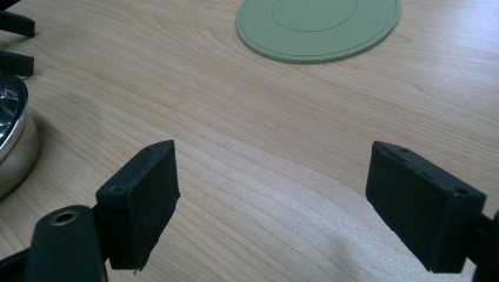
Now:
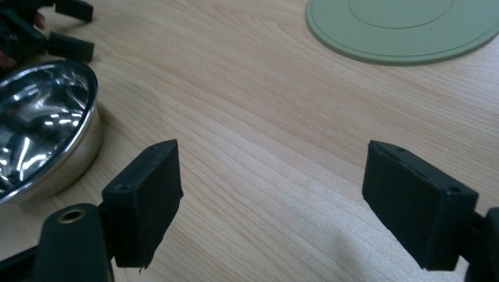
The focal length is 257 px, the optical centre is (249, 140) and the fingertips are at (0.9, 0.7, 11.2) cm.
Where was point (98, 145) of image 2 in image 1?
[36, 155]
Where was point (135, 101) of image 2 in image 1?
[75, 111]
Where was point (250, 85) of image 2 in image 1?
[182, 89]
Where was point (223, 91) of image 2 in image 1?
[158, 96]
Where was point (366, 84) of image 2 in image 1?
[283, 81]
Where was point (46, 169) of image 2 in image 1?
out of view
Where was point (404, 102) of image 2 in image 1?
[313, 96]
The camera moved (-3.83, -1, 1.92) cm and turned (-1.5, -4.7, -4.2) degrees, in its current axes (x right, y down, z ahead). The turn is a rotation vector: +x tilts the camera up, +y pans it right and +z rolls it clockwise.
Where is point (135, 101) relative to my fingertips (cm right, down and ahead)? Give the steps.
Match in image 1: (75, 111)
Lens distortion: small
Without the rotation = (75, 111) rotated by (1.5, 4.7, 4.2) degrees = (106, 94)
Parallax in x = 106 − 135 = -29 px
Pixels from centre = 106 − 249 = -143 px
Depth = (focal length × move right − pixels from centre × move ahead) / parallax = (257 × (-3.83) − (-143) × 1.92) / (-29) = (-984.31 − (-274.56)) / (-29) = -709.75 / (-29) = 24.5 cm
Right of the camera = (x − centre x) × depth / focal length = (135 − 249) × 24.5 / 257 = -10.9 cm
Down from the camera = (y − centre y) × depth / focal length = (101 − 140) × 24.5 / 257 = -3.7 cm
Offset = (right, down, depth) − fingertips = (-10.9, -3.7, 24.5) − (0.9, 0.7, 11.2) = (-11.8, -4.4, 13.3) cm
Would closing now pinch that exact spot? no
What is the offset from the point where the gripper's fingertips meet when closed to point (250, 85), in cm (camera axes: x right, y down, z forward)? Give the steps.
Match in image 1: (182, 89)
Lens distortion: small
Without the rotation = (182, 89) rotated by (1.5, 4.7, 4.2) degrees = (208, 79)
Parallax in x = 208 − 250 = -42 px
Pixels from centre = 208 − 249 = -41 px
Depth = (focal length × move right − pixels from centre × move ahead) / parallax = (257 × (-3.83) − (-41) × 1.92) / (-42) = (-984.31 − (-78.72)) / (-42) = -905.59 / (-42) = 21.6 cm
Right of the camera = (x − centre x) × depth / focal length = (250 − 249) × 21.6 / 257 = 0.1 cm
Down from the camera = (y − centre y) × depth / focal length = (85 − 140) × 21.6 / 257 = -4.6 cm
Offset = (right, down, depth) − fingertips = (0.1, -4.6, 21.6) − (0.9, 0.7, 11.2) = (-0.8, -5.3, 10.4) cm
Would closing now pinch that exact spot? no
